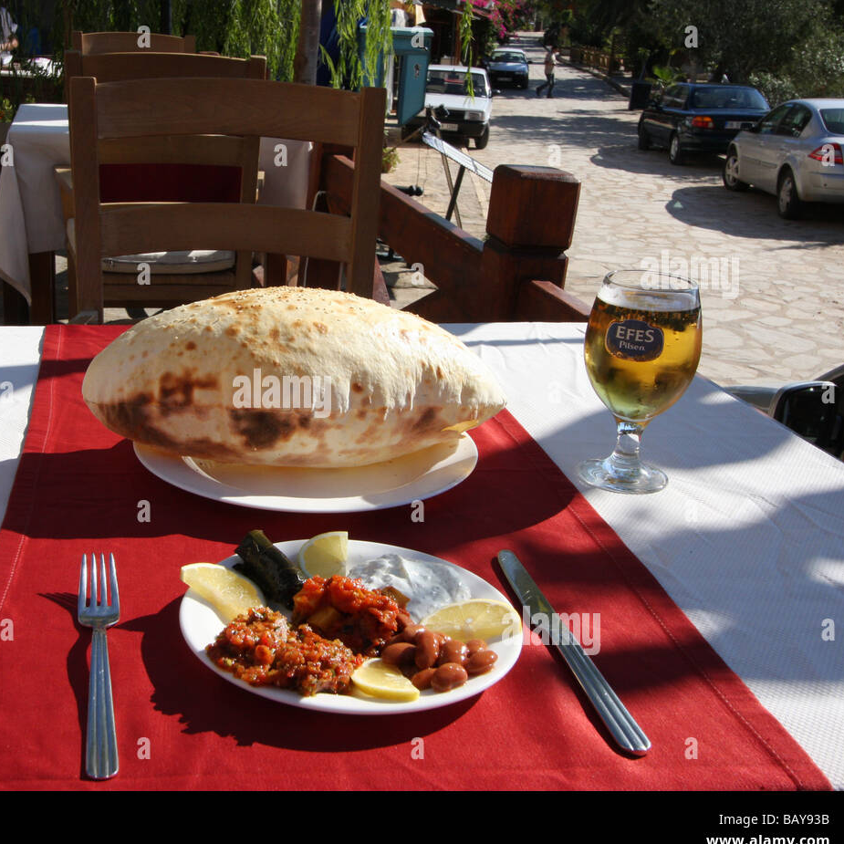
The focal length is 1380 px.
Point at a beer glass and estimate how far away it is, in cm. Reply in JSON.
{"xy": [639, 367], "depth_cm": 101.7}
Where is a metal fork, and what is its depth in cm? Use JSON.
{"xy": [99, 685], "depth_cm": 76.3}
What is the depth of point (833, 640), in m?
0.85
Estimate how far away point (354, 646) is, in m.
0.78
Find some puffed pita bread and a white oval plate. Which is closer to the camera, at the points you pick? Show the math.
Puffed pita bread: at (268, 394), depth ≈ 97.1 cm
White oval plate: at (349, 703), depth ≈ 73.5 cm
Compare the depths: 73.5 < 97.1
Closer to the camera: white oval plate
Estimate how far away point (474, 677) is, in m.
0.76
